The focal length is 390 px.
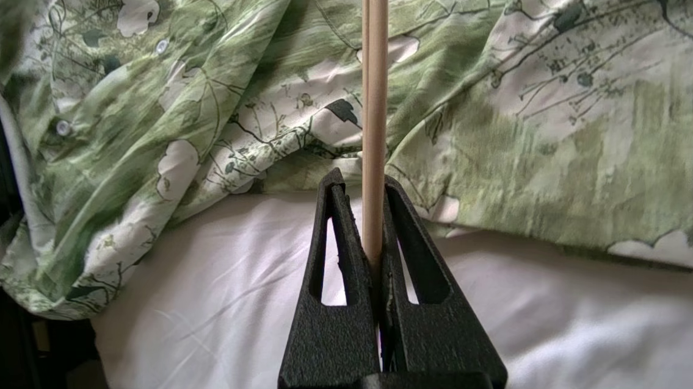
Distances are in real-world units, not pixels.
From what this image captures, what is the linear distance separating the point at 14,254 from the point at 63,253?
103mm

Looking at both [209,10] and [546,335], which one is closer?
[546,335]

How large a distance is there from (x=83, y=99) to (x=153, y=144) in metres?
0.118

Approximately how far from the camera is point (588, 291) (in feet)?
0.665

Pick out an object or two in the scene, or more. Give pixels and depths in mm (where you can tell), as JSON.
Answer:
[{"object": "hanger", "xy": [374, 99]}, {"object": "shirt", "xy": [196, 99], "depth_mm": 261}]

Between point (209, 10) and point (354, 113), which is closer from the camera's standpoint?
point (354, 113)

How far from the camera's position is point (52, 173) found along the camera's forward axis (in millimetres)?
316

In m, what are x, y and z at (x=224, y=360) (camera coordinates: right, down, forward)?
(-0.079, 0.107, 0.247)

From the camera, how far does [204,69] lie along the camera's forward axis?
0.267m

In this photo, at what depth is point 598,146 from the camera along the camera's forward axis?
214mm

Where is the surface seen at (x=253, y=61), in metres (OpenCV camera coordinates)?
(-0.066, -0.093, 0.273)

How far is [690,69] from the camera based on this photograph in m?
0.205

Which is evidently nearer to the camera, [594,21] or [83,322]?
[594,21]

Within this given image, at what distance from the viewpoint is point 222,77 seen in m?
0.267

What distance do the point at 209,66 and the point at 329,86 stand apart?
0.274 feet

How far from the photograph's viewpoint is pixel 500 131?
9.10 inches

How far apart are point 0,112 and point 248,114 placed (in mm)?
316

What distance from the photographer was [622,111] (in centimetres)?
21.3
